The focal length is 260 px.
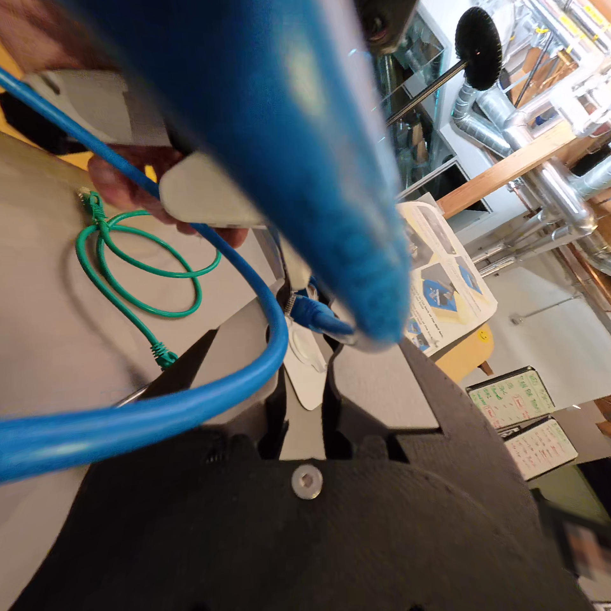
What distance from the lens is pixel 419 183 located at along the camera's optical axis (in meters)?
3.820

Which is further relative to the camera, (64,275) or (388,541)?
(64,275)

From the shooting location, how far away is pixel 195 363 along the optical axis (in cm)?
8.0

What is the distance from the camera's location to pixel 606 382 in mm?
3499

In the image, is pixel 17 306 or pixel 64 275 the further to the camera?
pixel 64 275

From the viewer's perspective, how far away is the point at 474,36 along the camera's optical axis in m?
1.431

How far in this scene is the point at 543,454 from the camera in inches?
51.84

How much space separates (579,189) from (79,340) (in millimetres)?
3611

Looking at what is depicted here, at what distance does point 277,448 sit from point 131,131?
333 mm

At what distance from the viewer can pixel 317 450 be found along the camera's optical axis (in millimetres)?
395

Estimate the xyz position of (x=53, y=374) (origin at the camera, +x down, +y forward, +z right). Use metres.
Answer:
(0.048, 0.179, -0.175)

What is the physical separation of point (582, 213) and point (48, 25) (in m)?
3.491

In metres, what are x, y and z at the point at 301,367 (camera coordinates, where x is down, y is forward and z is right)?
(0.114, 0.473, -0.007)

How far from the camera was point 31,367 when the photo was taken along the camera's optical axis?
17.1cm

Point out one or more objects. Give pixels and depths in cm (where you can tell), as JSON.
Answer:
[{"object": "blue plug", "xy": [310, 313], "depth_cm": 10.7}, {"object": "desk", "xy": [49, 330], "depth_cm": 18.9}, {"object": "blue cord", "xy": [272, 311]}]

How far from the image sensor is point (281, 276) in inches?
24.46

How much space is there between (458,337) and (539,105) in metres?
3.327

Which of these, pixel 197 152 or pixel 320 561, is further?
pixel 197 152
